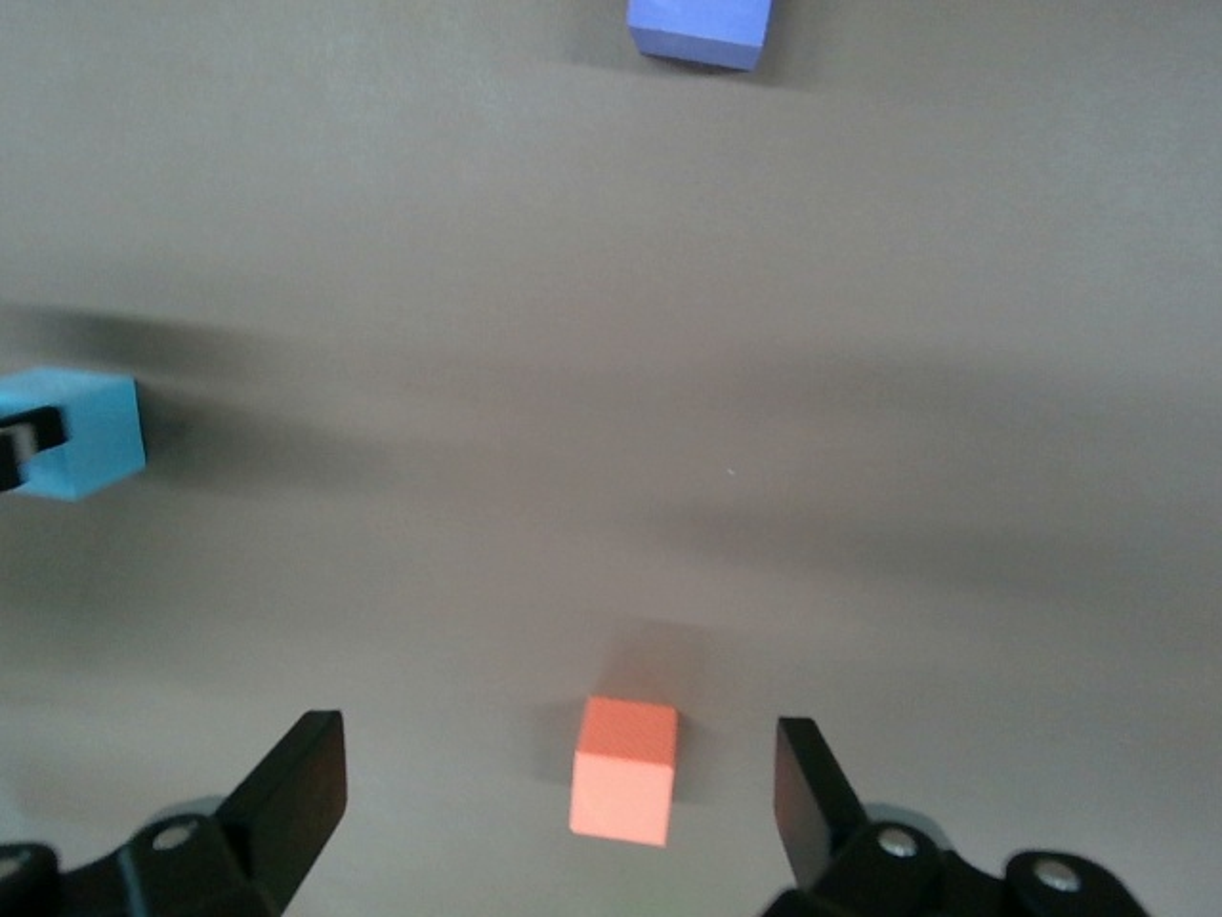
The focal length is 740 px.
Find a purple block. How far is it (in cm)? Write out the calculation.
Position in the image: (703, 29)
Opposite edges: (631, 36), (766, 36)
Size in the image = 766 − 631 = 135 px
True size ≈ 6.2 cm
Distance = focal length × true size ÷ size in the image = 740 × 6.2 ÷ 135 = 34.0 cm
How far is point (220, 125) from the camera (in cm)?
40.6
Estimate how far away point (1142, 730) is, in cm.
47.7
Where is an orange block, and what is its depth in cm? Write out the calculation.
Position in the image: (629, 768)
Opposite edges: (614, 840), (634, 702)
Size in the image = √((634 − 614)² + (840 − 702)²) = 139 px
True size ≈ 8.6 cm
Distance = focal length × true size ÷ size in the image = 740 × 8.6 ÷ 139 = 45.8 cm
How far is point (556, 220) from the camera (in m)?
0.406
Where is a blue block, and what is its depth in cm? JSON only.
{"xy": [86, 436], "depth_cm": 43.1}
